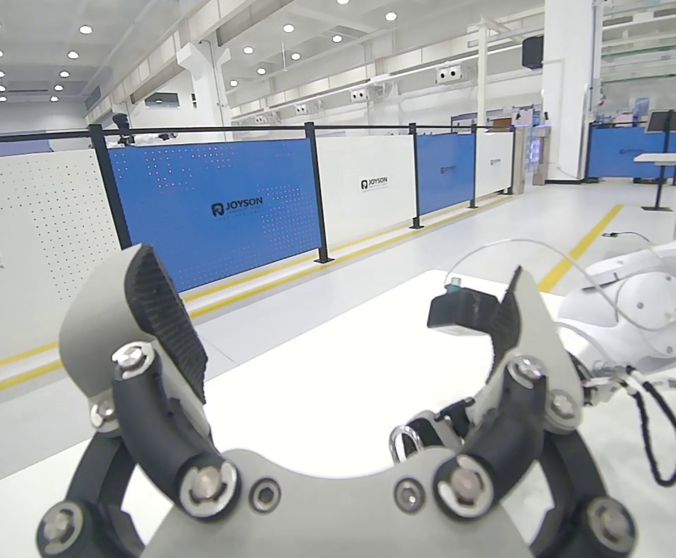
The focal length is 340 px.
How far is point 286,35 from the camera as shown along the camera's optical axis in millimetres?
5966

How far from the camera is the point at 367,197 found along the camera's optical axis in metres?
3.216

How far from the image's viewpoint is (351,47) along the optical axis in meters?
5.954

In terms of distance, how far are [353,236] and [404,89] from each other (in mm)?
4382

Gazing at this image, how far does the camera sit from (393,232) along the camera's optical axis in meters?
3.611

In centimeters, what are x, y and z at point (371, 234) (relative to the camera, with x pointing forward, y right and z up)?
(353.7, 35.2, 46.5)

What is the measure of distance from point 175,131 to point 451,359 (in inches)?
83.08

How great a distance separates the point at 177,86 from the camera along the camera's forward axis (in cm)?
641.8

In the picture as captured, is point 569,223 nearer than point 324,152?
No

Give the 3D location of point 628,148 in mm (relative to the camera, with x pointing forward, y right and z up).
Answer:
(4734, 4442, 1979)

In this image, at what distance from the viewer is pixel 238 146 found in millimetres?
2241

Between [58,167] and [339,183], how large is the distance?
1.924 metres

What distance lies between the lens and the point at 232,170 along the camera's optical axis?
7.377 ft

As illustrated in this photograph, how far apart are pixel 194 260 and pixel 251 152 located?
82.3cm

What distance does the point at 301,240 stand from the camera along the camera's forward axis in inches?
109.31

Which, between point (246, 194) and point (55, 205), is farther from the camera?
point (246, 194)

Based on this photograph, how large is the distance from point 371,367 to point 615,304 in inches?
13.57

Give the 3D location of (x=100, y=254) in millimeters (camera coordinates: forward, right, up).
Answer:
(1857, -1302, 133)

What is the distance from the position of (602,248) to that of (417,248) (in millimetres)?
1578

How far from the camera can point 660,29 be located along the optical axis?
418.7 centimetres

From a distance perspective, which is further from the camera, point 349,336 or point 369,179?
point 369,179

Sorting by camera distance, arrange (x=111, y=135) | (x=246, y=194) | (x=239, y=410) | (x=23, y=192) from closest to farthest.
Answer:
(x=239, y=410), (x=23, y=192), (x=111, y=135), (x=246, y=194)

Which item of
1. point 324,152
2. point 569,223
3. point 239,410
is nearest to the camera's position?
point 239,410
